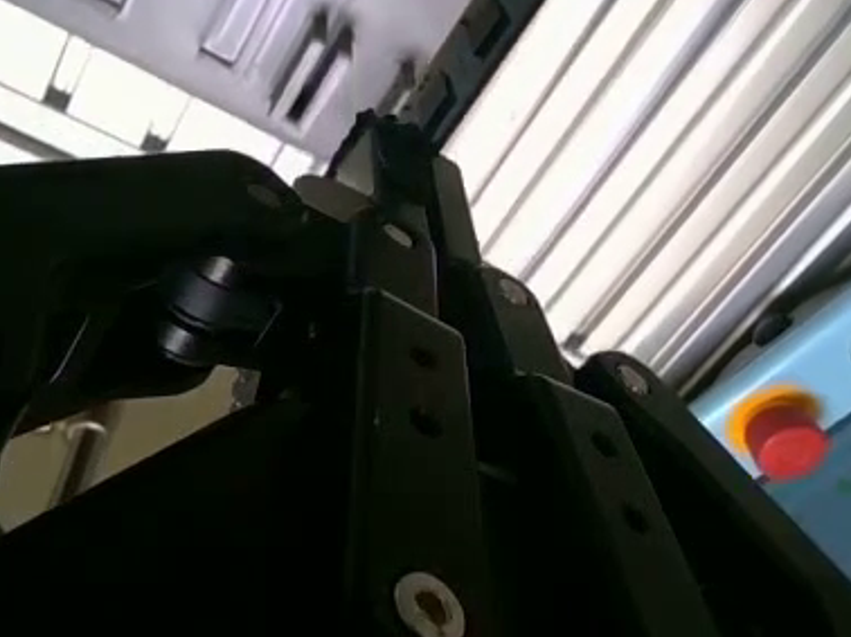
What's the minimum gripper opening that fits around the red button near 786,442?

about 2.7 centimetres

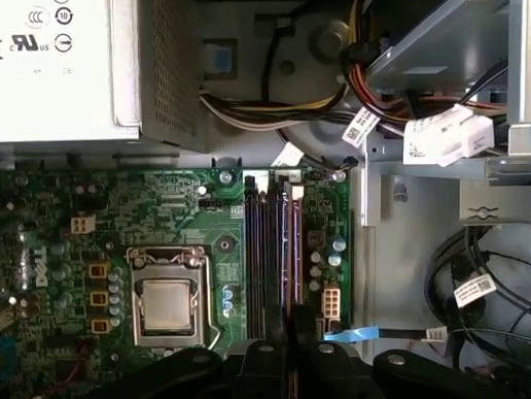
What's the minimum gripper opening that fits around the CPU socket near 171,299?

about 5.0 centimetres

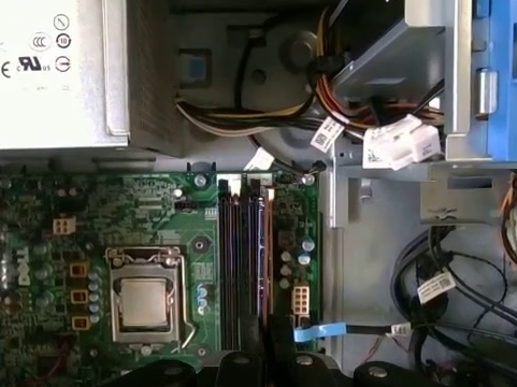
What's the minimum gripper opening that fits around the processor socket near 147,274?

about 4.6 centimetres

